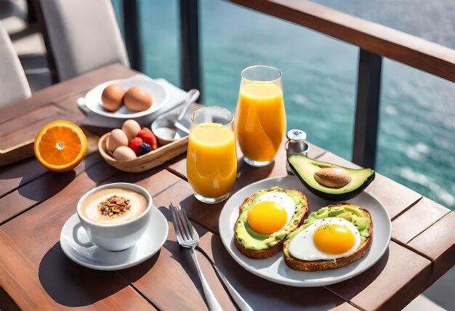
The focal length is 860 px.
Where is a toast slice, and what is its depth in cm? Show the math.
Position in the image: (331, 262)
Opposite edges: (290, 267), (372, 233)
Size in the image = √((372 − 290)² + (267 − 233)²) = 89 px
Real size ≈ 12.5 cm
Depth = focal length × real size ÷ size in the image = 860 × 12.5 ÷ 89 = 120.8 cm
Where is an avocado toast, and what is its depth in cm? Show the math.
Position in the image: (317, 218)
Opposite edges: (285, 261), (371, 217)
Size in the image = √((371 − 285)² + (261 − 217)²) = 97 px
Real size ≈ 14.0 cm
Depth = focal length × real size ÷ size in the image = 860 × 14.0 ÷ 97 = 124.1 cm
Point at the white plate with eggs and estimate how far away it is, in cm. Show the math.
Position in the image: (278, 260)
Opposite edges: (219, 231), (388, 243)
Size in the image = √((388 − 219)² + (243 − 231)²) = 169 px
Real size ≈ 24.4 cm
Depth = focal length × real size ÷ size in the image = 860 × 24.4 ÷ 169 = 124.2 cm
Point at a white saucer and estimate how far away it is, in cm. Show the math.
Position in the image: (113, 257)
Opposite edges: (62, 249), (165, 240)
Size in the image = √((165 − 62)² + (249 − 240)²) = 103 px
Real size ≈ 15.3 cm
Depth = focal length × real size ÷ size in the image = 860 × 15.3 ÷ 103 = 127.7 cm
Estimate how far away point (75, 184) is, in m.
1.440
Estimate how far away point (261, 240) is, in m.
1.240
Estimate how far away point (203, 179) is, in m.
1.363
